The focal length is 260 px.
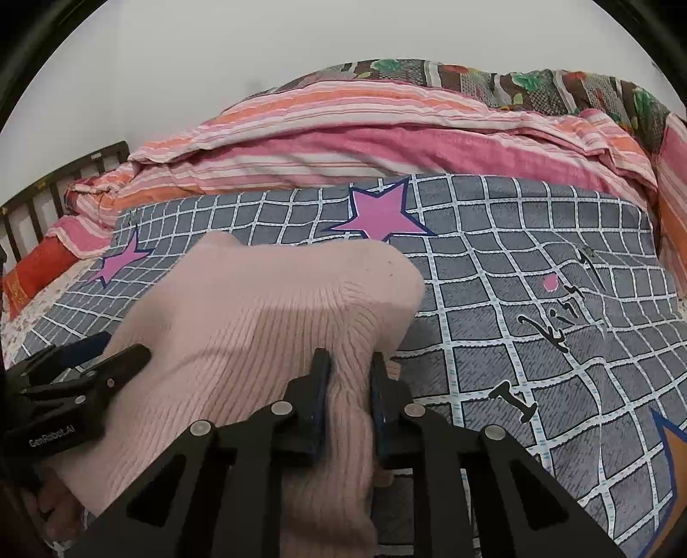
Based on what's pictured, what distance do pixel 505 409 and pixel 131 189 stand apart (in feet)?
2.471

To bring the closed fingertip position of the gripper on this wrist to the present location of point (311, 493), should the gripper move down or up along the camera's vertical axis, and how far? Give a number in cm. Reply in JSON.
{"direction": "down", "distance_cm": 2.8}

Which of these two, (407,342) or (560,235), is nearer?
(407,342)

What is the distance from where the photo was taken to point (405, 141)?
0.291m

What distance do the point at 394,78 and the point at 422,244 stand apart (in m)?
0.336

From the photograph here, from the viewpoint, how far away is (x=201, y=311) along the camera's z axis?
5.98 inches

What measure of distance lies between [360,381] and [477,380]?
2.98 inches

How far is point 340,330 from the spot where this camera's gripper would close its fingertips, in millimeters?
20

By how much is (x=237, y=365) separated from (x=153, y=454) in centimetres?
6.3

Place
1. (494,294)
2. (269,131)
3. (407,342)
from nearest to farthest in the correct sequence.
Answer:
(407,342) → (494,294) → (269,131)

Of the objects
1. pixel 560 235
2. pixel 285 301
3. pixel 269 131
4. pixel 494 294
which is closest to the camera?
pixel 285 301

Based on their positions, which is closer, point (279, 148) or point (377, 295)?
point (377, 295)

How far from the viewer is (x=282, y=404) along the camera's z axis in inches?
3.17

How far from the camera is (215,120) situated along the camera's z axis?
0.379m

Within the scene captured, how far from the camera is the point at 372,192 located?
315 millimetres

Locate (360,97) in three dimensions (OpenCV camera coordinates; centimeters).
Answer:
(1.7, -27.9, 30.2)

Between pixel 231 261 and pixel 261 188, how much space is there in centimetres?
20.2

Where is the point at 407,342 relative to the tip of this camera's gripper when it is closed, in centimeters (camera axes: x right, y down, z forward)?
(3.7, -0.5, 3.8)

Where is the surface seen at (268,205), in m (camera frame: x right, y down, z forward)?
(-0.111, -0.122, 0.343)

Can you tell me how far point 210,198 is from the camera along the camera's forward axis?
0.362m

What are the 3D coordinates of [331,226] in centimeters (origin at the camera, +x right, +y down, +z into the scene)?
(-2.0, -7.9, 30.8)

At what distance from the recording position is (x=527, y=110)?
304mm

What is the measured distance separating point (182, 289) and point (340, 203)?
224mm

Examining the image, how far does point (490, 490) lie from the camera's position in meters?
0.047

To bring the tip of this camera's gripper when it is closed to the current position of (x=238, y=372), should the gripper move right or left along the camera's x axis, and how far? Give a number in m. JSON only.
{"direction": "left", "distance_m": 0.053}

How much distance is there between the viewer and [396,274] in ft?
0.525
